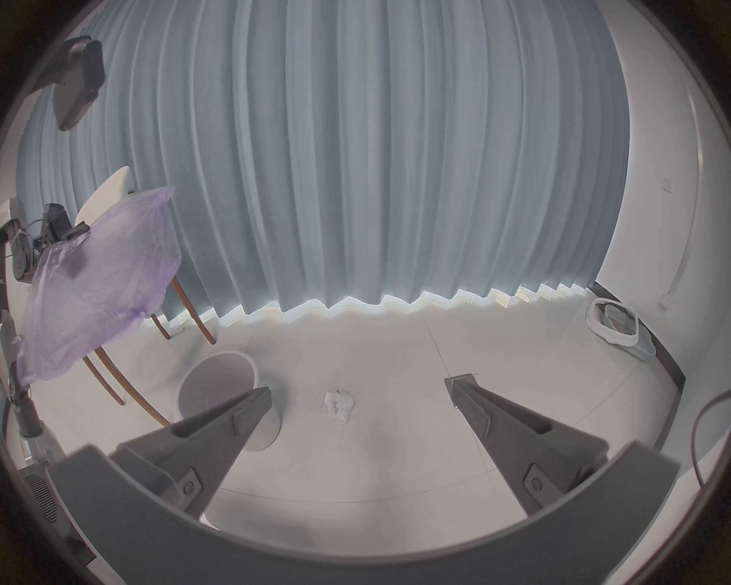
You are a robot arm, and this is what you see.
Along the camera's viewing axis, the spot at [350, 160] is 64.0 cm out.
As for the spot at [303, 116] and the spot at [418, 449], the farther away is the spot at [303, 116].
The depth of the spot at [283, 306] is 89.3 cm.
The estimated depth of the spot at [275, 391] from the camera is 60.0 cm.
